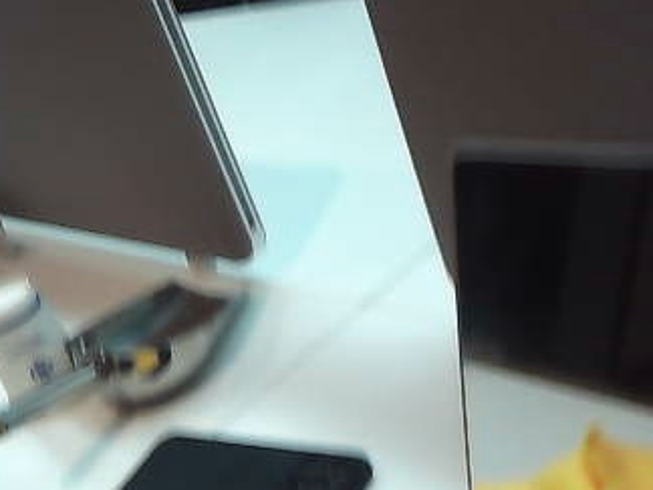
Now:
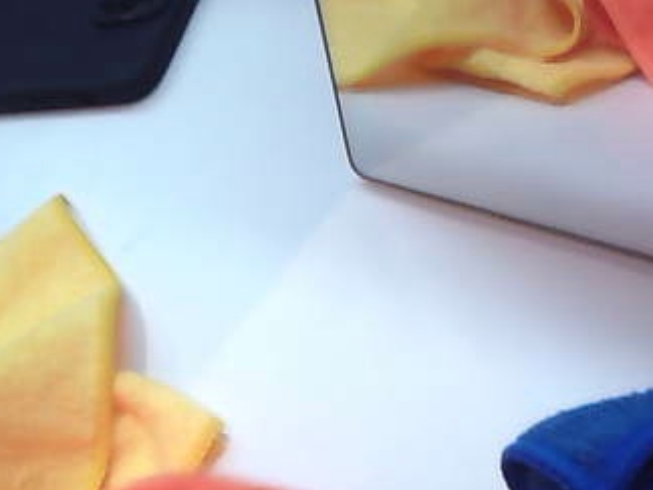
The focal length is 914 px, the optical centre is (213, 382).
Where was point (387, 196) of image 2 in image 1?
out of view
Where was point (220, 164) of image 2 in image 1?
out of view
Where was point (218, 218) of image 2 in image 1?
out of view
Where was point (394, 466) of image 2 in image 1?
out of view
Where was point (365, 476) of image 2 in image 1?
out of view
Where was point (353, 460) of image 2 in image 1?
out of view
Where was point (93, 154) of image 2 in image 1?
out of view
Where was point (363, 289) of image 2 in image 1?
out of view
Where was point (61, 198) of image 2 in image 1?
out of view
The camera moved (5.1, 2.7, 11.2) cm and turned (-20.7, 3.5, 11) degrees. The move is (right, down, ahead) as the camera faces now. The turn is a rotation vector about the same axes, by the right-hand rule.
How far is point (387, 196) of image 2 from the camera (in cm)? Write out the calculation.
In image 1: out of view, so can't triangulate
Depth by eye ≈ 29.5 cm
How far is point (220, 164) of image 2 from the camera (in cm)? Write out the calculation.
In image 1: out of view, so can't triangulate
Depth by eye ≈ 34.0 cm
